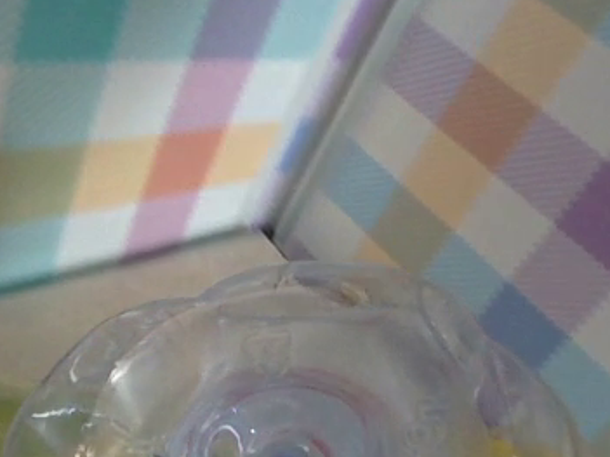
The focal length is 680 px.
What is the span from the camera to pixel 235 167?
823 mm

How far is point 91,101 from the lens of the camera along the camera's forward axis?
0.600 m

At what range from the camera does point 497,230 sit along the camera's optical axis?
2.522 ft

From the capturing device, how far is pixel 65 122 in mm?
597

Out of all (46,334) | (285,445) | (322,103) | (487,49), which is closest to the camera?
(285,445)

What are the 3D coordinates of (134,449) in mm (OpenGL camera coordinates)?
(-20, -26, -79)

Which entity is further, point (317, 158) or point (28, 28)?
point (317, 158)

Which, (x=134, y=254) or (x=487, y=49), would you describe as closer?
(x=487, y=49)

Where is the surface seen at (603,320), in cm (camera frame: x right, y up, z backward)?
(31.0, -9.5, -70.8)

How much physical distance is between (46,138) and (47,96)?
45 mm

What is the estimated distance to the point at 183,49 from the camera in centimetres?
63.2

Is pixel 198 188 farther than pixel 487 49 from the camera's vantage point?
Yes

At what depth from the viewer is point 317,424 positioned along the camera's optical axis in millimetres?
81

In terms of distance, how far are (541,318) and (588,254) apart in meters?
0.092

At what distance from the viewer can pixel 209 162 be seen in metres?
0.784

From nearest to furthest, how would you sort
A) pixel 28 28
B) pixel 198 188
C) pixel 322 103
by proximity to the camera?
pixel 28 28
pixel 198 188
pixel 322 103

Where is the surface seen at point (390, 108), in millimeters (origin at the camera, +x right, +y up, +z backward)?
(104, 147, -833)

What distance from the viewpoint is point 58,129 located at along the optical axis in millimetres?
596

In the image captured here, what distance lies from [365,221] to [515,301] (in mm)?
217

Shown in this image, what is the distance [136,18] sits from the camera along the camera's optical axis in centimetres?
57.1

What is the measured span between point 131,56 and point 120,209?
0.194 meters

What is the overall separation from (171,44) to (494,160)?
0.371 metres

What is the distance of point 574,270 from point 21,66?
56.6 centimetres
